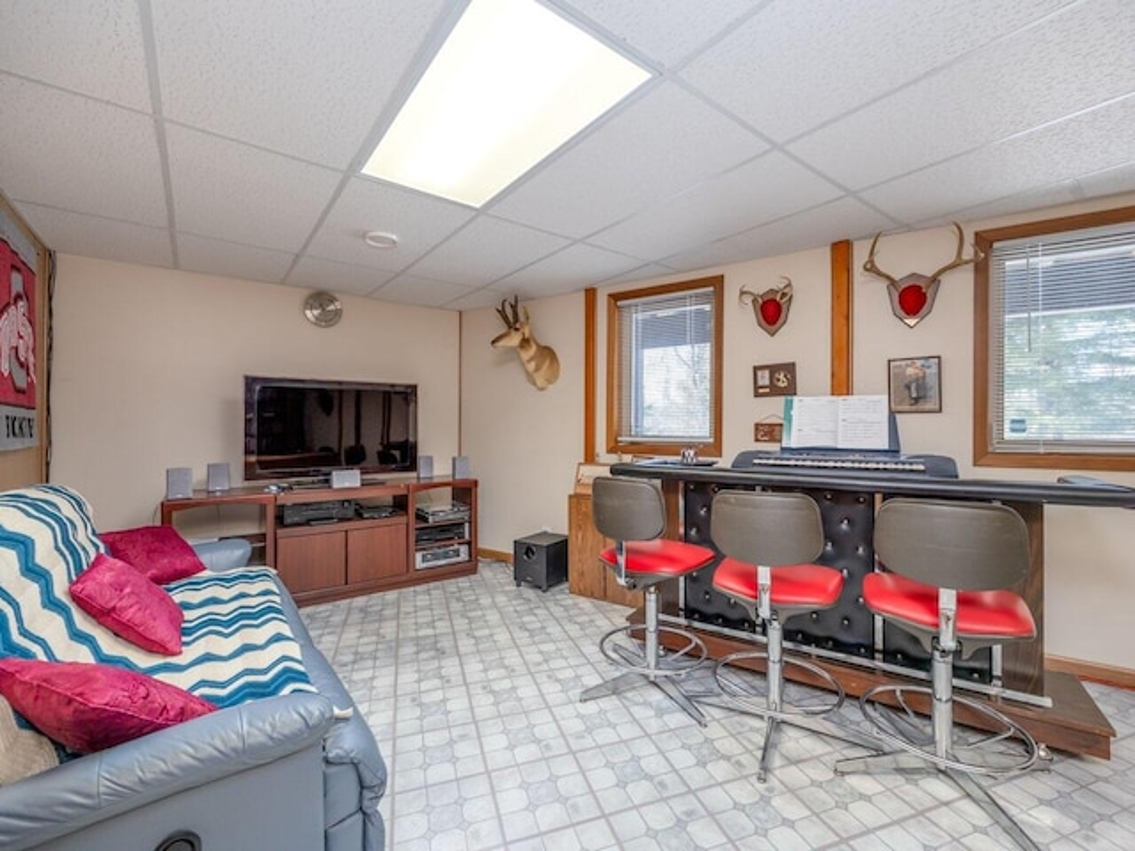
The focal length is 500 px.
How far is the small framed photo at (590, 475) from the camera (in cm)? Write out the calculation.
Edge pixels: (575, 473), (610, 473)
Physical span ~ 27.5 cm
Span in the image = 610 - 575 = 35 px
Distance from the camera = focal length * physical span / span in the image = 500 * 27.5 / 35 = 392.9 cm
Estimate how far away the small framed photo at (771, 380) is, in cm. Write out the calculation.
Edge pixels: (752, 380), (796, 380)
Physical span ~ 29.0 cm
Span in the image = 796 - 752 = 44 px
Distance from the camera = focal length * physical span / span in the image = 500 * 29.0 / 44 = 329.5 cm
